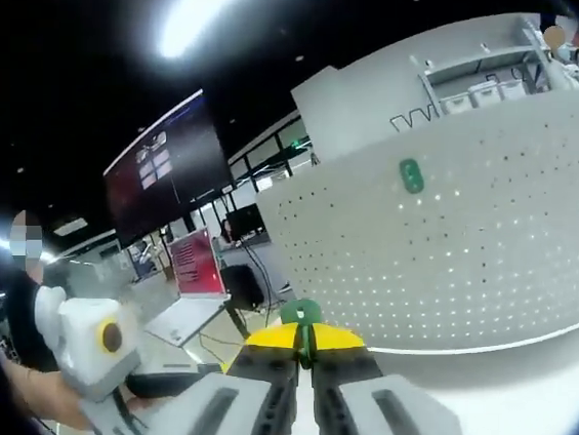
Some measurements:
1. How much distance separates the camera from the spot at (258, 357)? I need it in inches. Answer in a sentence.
The distance from the camera to the spot at (258, 357) is 2.7 in.
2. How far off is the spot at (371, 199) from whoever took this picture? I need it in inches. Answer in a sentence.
The camera is separated from the spot at (371, 199) by 11.0 in.
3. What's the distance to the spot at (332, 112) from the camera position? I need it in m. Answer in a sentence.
The camera sees the spot at (332, 112) at a depth of 2.608 m.
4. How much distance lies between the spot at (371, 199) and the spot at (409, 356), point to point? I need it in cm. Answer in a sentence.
The segment joining the spot at (371, 199) and the spot at (409, 356) has a length of 30.5 cm.
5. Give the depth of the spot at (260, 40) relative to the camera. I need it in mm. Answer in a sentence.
From the viewpoint of this photo, the spot at (260, 40) is 1737 mm away.
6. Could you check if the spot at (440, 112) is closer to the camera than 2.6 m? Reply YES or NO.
YES
